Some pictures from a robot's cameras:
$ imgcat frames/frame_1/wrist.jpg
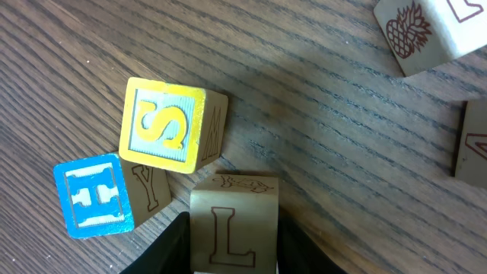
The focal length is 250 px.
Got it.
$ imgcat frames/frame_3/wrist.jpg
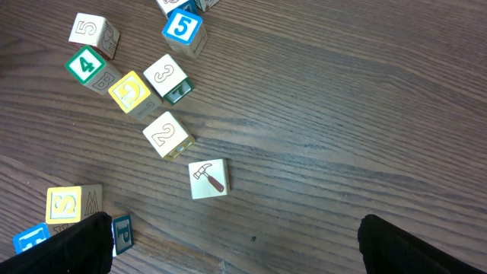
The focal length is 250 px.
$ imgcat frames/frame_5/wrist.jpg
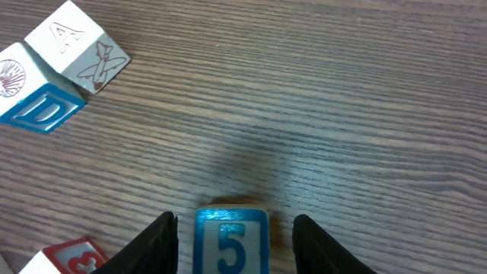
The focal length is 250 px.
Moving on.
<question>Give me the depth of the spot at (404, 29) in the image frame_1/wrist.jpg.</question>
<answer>Along the camera's viewing axis, the spot at (404, 29) in the image frame_1/wrist.jpg is 84 millimetres out.</answer>
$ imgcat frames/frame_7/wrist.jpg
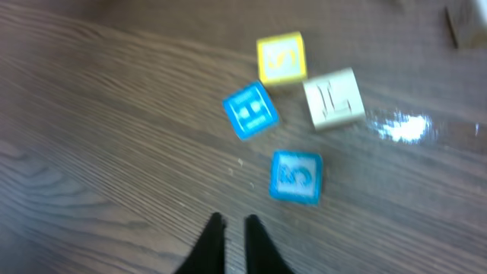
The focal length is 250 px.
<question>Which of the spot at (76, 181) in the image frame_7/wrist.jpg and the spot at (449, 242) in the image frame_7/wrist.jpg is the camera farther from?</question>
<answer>Out of the spot at (76, 181) in the image frame_7/wrist.jpg and the spot at (449, 242) in the image frame_7/wrist.jpg, the one further from the camera is the spot at (76, 181) in the image frame_7/wrist.jpg.</answer>
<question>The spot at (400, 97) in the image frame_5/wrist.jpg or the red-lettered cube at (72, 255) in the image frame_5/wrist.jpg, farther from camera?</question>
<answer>Ranking the spot at (400, 97) in the image frame_5/wrist.jpg and the red-lettered cube at (72, 255) in the image frame_5/wrist.jpg by depth, the farther comes out as the spot at (400, 97) in the image frame_5/wrist.jpg.</answer>
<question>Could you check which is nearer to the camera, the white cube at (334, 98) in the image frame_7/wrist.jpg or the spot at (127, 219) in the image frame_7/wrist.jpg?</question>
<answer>Comparing the white cube at (334, 98) in the image frame_7/wrist.jpg with the spot at (127, 219) in the image frame_7/wrist.jpg, the nearer to the camera is the white cube at (334, 98) in the image frame_7/wrist.jpg.</answer>
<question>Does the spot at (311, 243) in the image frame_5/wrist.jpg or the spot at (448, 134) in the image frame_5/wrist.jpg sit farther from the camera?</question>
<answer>Of the spot at (311, 243) in the image frame_5/wrist.jpg and the spot at (448, 134) in the image frame_5/wrist.jpg, the more remote from the camera is the spot at (448, 134) in the image frame_5/wrist.jpg.</answer>
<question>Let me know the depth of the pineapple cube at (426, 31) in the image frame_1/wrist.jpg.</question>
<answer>The pineapple cube at (426, 31) in the image frame_1/wrist.jpg is at a depth of 74 millimetres.</answer>
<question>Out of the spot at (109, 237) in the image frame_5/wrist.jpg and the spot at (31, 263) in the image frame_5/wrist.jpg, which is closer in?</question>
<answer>Depth-wise, of the spot at (109, 237) in the image frame_5/wrist.jpg and the spot at (31, 263) in the image frame_5/wrist.jpg, the nearer is the spot at (31, 263) in the image frame_5/wrist.jpg.</answer>
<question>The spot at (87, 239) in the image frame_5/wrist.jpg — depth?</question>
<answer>Looking through the camera, the spot at (87, 239) in the image frame_5/wrist.jpg is about 127 millimetres away.</answer>
